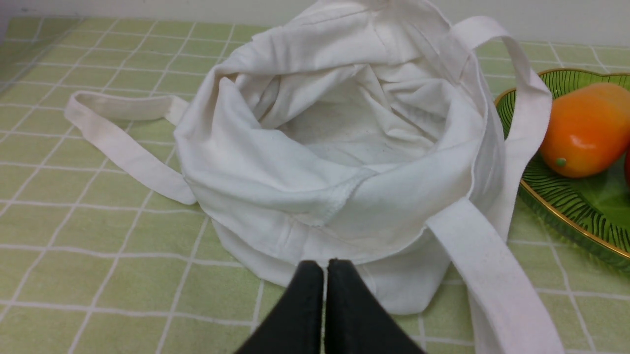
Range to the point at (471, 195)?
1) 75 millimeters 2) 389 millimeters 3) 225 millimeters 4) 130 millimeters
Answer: 3) 225 millimeters
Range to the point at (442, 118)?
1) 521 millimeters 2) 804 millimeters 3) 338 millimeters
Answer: 3) 338 millimeters
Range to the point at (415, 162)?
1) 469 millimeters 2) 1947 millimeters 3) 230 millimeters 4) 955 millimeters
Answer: 3) 230 millimeters
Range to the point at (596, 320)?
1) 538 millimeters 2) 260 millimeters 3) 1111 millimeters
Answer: 2) 260 millimeters
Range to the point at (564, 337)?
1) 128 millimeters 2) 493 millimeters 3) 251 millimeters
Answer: 3) 251 millimeters
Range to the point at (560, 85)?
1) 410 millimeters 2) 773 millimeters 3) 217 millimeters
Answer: 1) 410 millimeters
